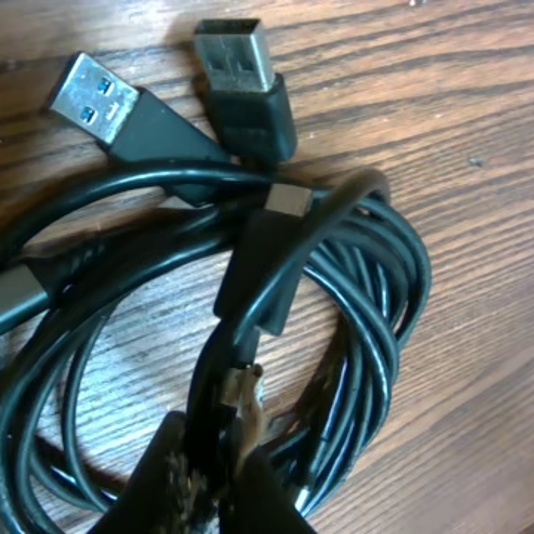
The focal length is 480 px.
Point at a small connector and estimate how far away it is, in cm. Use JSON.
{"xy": [248, 98], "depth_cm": 9.4}
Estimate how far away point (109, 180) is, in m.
0.10
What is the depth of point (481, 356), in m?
0.20
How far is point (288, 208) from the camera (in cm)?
9.6
